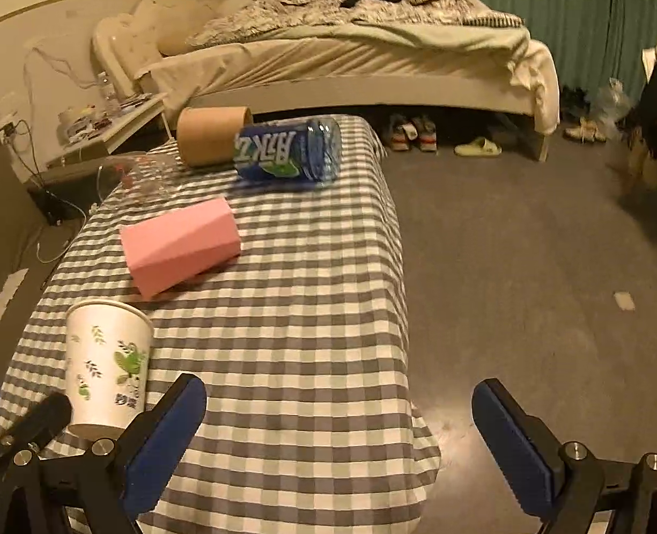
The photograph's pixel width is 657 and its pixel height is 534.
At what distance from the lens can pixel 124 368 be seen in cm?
17.0

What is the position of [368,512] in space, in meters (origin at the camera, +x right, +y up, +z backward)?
(0.020, -0.128, -0.138)

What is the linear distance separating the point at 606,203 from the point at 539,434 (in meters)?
1.667

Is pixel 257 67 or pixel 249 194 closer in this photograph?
pixel 249 194

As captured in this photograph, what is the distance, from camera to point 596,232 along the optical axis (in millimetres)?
994

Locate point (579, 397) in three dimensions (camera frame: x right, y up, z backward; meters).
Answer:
(0.620, -0.316, -0.594)

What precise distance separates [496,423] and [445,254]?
957 mm

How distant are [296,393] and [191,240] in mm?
143

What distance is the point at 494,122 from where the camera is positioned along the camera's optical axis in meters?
1.570

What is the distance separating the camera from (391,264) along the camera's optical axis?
272 mm

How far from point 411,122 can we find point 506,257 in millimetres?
846

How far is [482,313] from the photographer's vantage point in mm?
814

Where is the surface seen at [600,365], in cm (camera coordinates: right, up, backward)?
(73.6, -25.5, -63.7)

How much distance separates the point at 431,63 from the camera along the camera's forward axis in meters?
1.142

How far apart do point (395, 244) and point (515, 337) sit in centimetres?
62.7

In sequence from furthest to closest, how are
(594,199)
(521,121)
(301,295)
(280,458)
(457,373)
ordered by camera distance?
(521,121), (594,199), (457,373), (301,295), (280,458)

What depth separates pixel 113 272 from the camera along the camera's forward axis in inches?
11.65

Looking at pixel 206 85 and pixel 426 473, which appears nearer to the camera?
pixel 426 473

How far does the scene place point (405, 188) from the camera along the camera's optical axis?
1.249 meters

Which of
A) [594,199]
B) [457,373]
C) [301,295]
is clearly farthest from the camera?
[594,199]

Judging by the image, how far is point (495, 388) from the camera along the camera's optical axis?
0.299 ft

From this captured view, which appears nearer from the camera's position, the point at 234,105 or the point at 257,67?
the point at 257,67

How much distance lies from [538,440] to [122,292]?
330 mm
